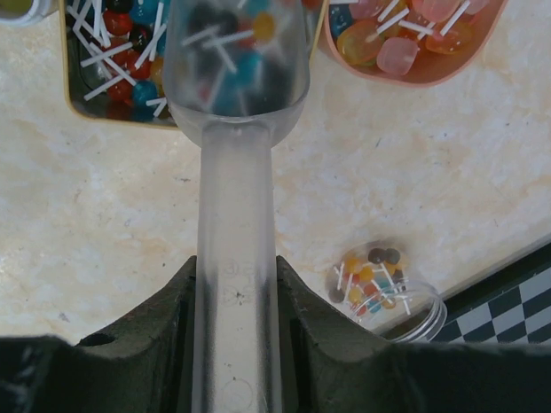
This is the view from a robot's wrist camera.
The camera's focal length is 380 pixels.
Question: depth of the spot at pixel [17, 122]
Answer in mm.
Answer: Around 213 mm.

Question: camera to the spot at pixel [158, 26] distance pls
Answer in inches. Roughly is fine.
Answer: Around 8 in.

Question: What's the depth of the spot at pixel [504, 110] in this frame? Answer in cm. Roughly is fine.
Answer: Around 31 cm.

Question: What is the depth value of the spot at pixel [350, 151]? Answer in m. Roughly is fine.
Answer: Around 0.29 m.

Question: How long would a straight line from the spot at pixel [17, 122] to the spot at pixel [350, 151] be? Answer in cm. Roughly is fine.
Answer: Around 22 cm.

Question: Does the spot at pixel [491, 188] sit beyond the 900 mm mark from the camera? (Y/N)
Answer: N.

